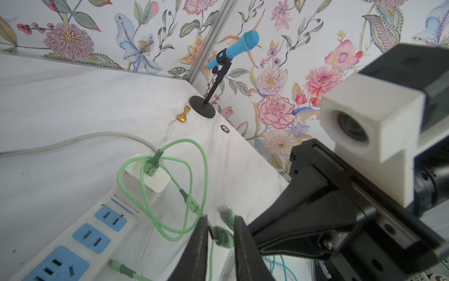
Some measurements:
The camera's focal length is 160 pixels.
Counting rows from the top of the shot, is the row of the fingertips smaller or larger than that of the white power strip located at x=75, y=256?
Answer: The row number is smaller for the fingertips.
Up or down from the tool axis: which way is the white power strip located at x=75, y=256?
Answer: Shift down.
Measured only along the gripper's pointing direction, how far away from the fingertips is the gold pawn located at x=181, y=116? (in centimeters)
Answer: 37.9 centimeters forward.
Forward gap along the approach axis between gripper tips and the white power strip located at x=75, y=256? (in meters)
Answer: Roughly 0.023 meters.
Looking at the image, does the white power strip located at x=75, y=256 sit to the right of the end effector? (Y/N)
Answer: N
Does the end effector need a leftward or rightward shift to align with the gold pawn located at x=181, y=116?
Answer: The answer is left.
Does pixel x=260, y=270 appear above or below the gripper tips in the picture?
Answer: Pixel x=260, y=270 appears below the gripper tips in the picture.
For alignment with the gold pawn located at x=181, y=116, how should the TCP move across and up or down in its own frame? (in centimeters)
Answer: You'd move 12.0 centimeters left and 7.2 centimeters down.
